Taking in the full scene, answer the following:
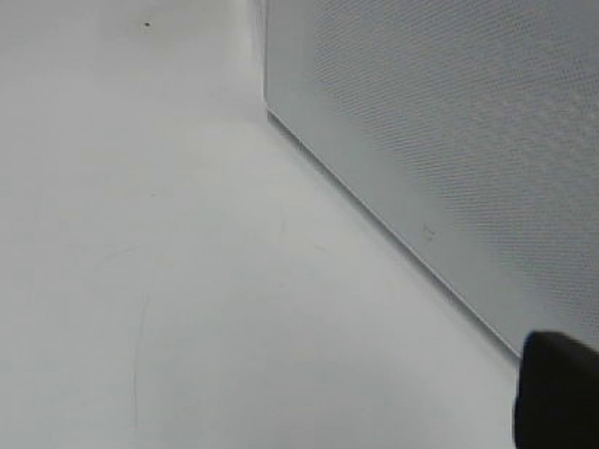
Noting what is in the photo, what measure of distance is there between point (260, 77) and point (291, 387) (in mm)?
289

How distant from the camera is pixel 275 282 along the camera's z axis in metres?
0.459

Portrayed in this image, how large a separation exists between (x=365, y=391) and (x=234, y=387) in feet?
0.244

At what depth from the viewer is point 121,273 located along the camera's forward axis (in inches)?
17.99

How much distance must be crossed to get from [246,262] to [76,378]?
0.130 m

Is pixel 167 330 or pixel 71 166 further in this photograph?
pixel 71 166

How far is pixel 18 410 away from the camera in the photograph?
15.38 inches

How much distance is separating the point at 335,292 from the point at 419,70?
14.8 centimetres

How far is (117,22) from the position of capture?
0.646 metres

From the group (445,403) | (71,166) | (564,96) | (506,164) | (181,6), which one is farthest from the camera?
(181,6)

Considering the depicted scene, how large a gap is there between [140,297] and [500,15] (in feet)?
0.858

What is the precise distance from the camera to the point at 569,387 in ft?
0.355

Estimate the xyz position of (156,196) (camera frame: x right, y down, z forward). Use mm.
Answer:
(-102, -20, 504)

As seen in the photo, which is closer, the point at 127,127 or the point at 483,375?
the point at 483,375

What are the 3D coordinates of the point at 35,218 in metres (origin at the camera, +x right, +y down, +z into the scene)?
(-0.183, -0.004, 0.486)

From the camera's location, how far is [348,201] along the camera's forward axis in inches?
20.04

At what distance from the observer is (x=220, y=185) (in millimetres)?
514

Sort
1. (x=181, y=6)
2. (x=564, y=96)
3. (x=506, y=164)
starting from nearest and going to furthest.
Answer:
(x=564, y=96)
(x=506, y=164)
(x=181, y=6)

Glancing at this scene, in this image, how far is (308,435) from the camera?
391mm

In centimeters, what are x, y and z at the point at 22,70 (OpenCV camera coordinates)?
(-23.4, -13.0, 59.5)

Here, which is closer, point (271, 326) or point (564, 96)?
point (564, 96)

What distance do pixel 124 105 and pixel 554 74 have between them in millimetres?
356

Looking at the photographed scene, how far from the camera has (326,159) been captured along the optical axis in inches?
20.20
